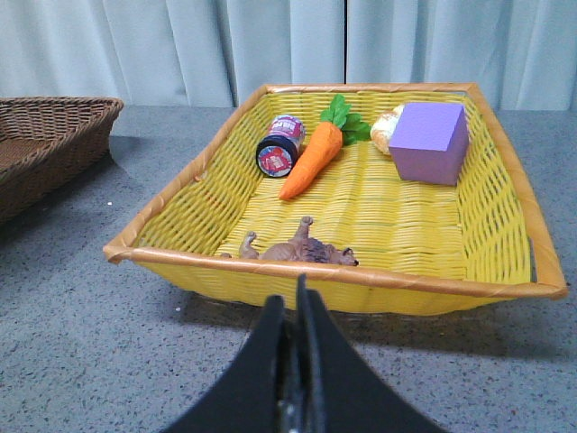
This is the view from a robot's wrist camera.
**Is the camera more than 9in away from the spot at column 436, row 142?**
yes

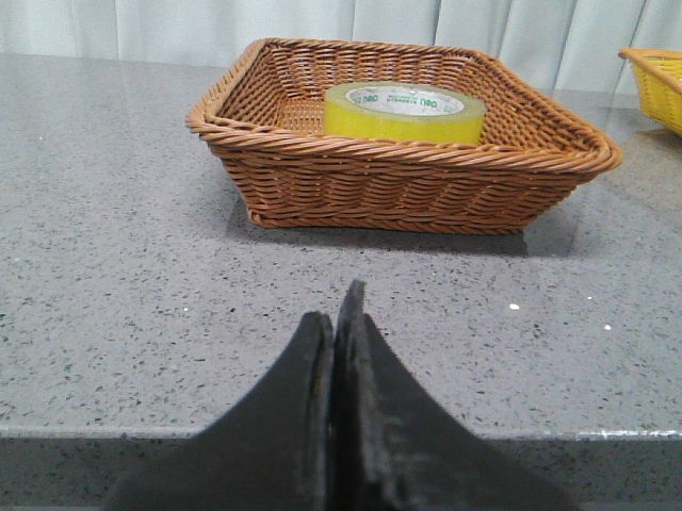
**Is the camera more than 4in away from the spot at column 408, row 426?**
no

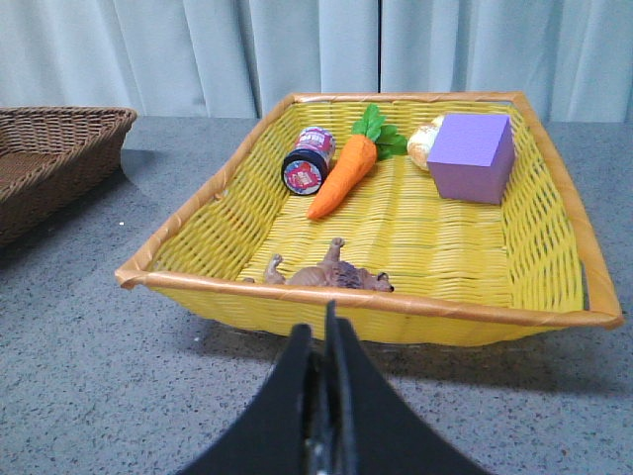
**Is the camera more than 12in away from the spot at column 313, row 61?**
yes

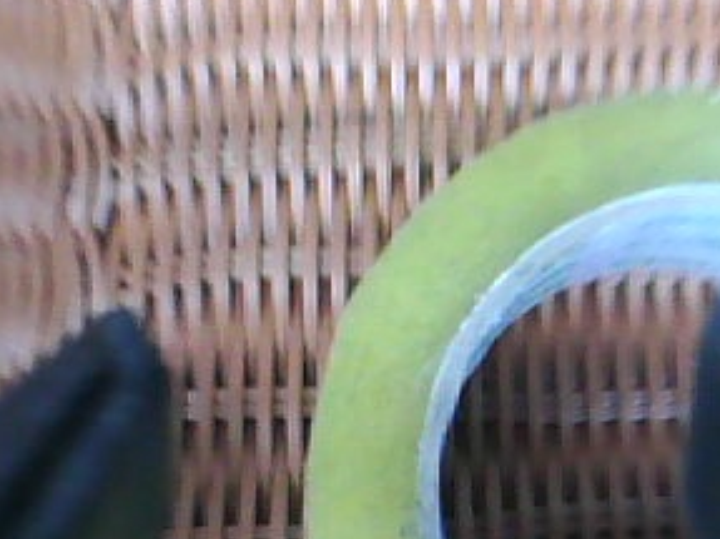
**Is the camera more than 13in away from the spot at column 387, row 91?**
no

